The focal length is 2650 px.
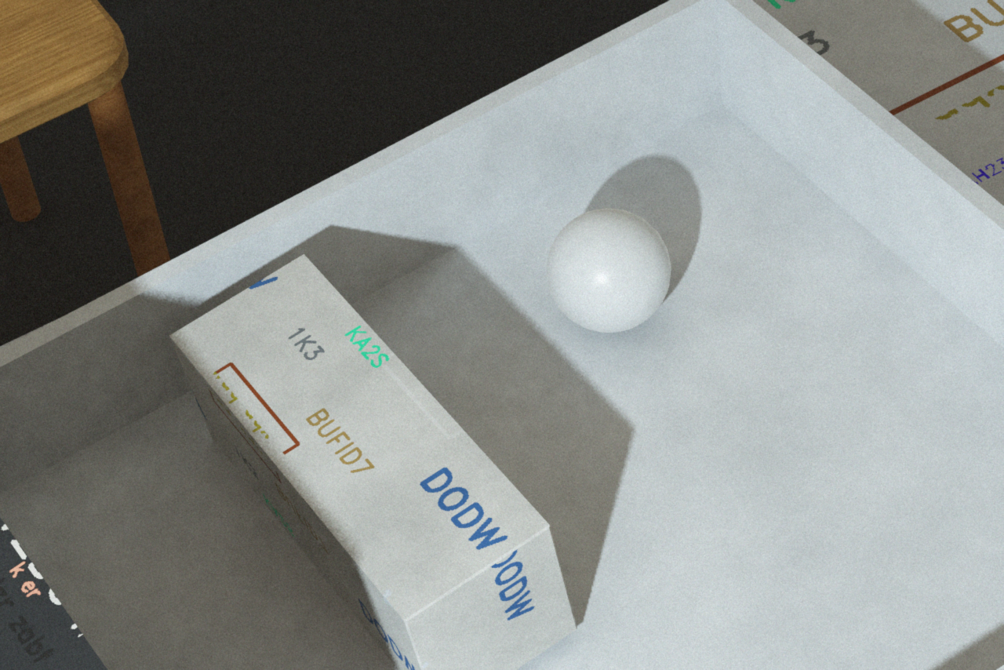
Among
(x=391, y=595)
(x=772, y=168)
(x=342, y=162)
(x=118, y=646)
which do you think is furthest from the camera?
(x=342, y=162)

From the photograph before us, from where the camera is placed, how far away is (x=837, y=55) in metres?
1.340

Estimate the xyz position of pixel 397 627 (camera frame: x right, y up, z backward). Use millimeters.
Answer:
(-41, -116, -1049)

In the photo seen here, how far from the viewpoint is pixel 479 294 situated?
124.6 cm

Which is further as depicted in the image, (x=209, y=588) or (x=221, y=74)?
(x=221, y=74)

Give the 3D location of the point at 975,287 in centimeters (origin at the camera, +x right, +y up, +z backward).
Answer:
(21.2, 2.1, -118.6)

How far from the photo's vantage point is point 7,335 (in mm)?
2373

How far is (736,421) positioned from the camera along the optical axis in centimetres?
117.7

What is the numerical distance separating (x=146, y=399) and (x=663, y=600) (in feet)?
0.863

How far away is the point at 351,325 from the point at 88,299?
1.300m

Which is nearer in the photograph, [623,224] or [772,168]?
[623,224]

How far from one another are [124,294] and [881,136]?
1.135 feet

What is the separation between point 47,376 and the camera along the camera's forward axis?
116.5 cm

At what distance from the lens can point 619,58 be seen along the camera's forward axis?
49.41 inches

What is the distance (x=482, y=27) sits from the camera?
259.4 cm

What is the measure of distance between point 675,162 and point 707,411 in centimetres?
16.2

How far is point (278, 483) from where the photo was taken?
3.642ft
